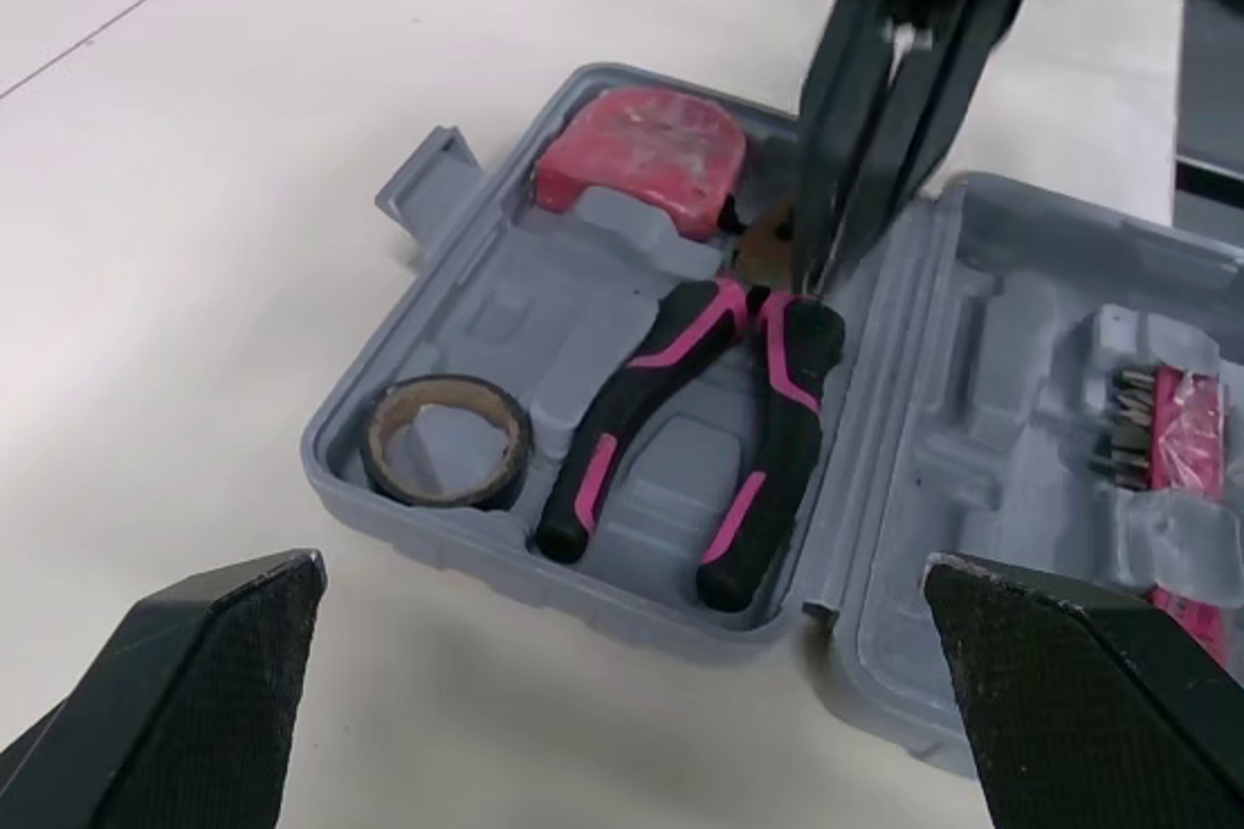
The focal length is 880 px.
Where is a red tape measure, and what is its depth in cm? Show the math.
Position in the image: (636, 147)
Edges: (554, 139), (739, 175)
Size in the image = sqrt((739 - 554)**2 + (175 - 139)**2) = 188 px
True size ~ 6.1 cm
Distance from the camera = focal length * true size / size in the image = 880 * 6.1 / 188 = 28.6 cm
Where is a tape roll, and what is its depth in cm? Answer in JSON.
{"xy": [450, 436], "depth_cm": 22.4}
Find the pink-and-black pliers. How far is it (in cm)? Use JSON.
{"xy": [791, 432], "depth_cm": 21.6}
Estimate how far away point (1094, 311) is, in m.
0.261
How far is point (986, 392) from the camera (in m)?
0.236
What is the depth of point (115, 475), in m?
0.218
